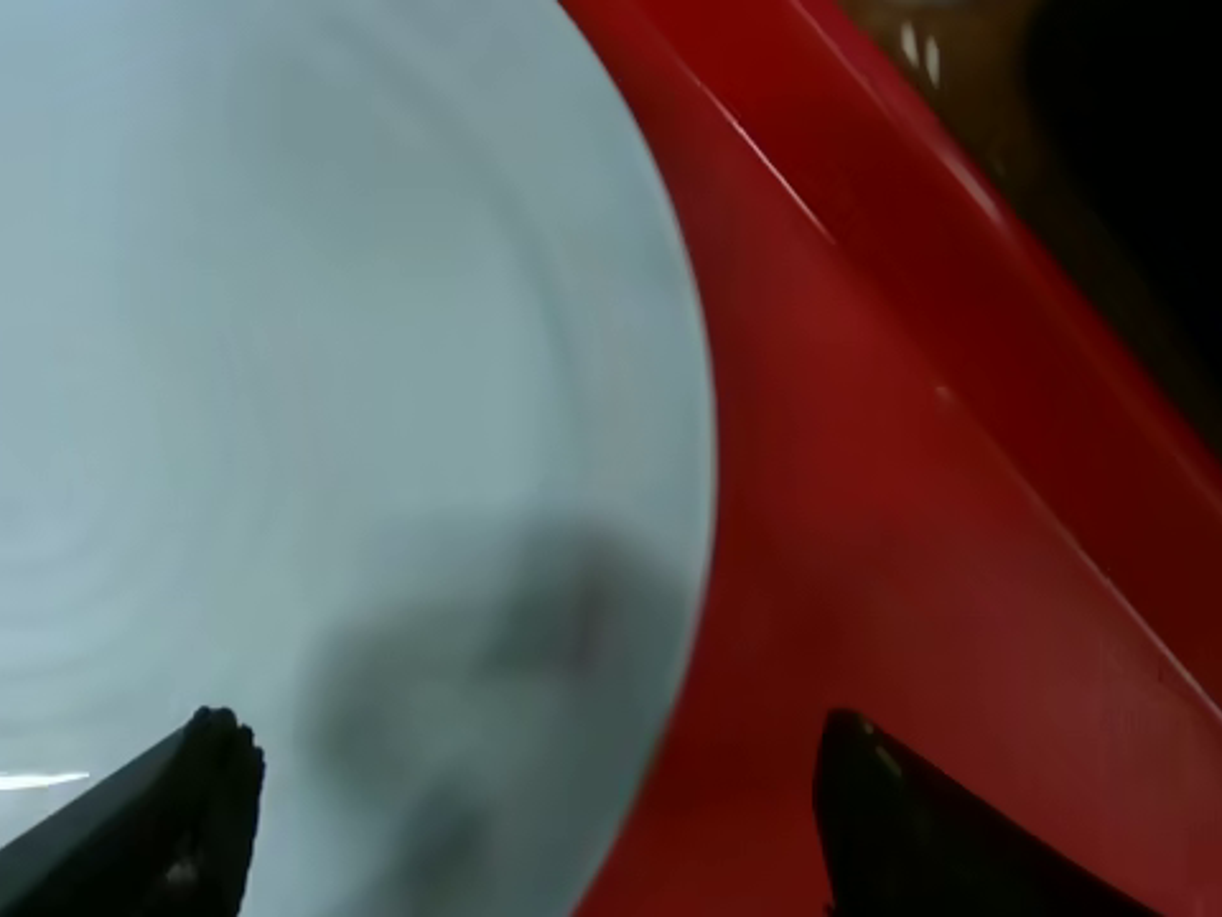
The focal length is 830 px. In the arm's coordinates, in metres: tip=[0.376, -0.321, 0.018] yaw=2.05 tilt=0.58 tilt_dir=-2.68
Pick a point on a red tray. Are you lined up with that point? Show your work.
Red tray: at (920, 587)
Spot straight below the gripper: (529, 741)
Error right in the picture ≈ 0.056 m
Error up in the picture ≈ 0.019 m
Picture right, in the arm's axes = (cos(yaw), sin(yaw)) = (cos(2.05), sin(2.05)) = (-0.461, 0.887)
Picture up, in the arm's axes = (-sin(yaw), cos(yaw)) = (-0.887, -0.461)
Move = error right * picture right + error up * picture up = 0.056 * (-0.461, 0.887) + 0.019 * (-0.887, -0.461) = (-0.043, 0.041) m
Goal = tip + move = (0.376, -0.321) + (-0.043, 0.041) = (0.333, -0.280) m
Distance to move = sqrt((-0.043)^2 + 0.041^2) = 0.059 m
Lined up (within 0.02 m)? 0.059 >= 0.02, so no
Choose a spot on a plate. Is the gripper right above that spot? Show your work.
Plate: at (105, 383)
Spot straight below the gripper: (529, 741)
Error right in the picture ≈ -0.058 m
Error up in the picture ≈ 0.046 m
Picture right, in the arm's axes = (cos(yaw), sin(yaw)) = (cos(2.05), sin(2.05)) = (-0.461, 0.887)
Picture up, in the arm's axes = (-sin(yaw), cos(yaw)) = (-0.887, -0.461)
Move = error right * picture right + error up * picture up = -0.058 * (-0.461, 0.887) + 0.046 * (-0.887, -0.461) = (-0.014, -0.073) m
Goal = tip + move = (0.376, -0.321) + (-0.014, -0.073) = (0.362, -0.394) m
Distance to move = sqrt((-0.014)^2 + (-0.073)^2) = 0.074 m
Lined up (within 0.02 m)? 0.074 >= 0.02, so no
